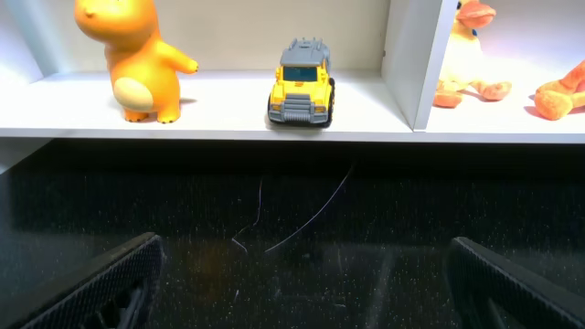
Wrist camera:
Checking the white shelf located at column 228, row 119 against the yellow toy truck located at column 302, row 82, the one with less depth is the yellow toy truck.
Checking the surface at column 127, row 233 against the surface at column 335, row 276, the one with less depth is the surface at column 335, row 276.
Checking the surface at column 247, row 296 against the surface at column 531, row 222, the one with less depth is the surface at column 247, row 296.
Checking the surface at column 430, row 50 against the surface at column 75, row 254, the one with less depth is the surface at column 430, row 50.
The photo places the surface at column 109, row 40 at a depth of 26.2 cm.
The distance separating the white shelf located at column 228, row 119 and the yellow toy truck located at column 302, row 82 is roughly 9.5 cm.
